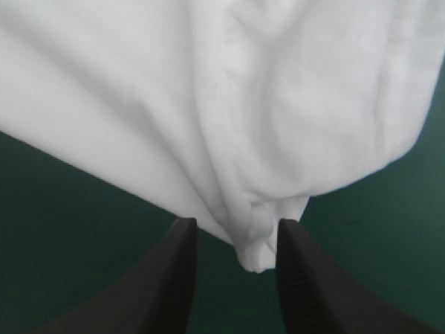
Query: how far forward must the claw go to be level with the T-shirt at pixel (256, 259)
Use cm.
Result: 4.7 centimetres
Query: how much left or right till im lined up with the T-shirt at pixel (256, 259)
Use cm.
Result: right by 1.0 centimetres
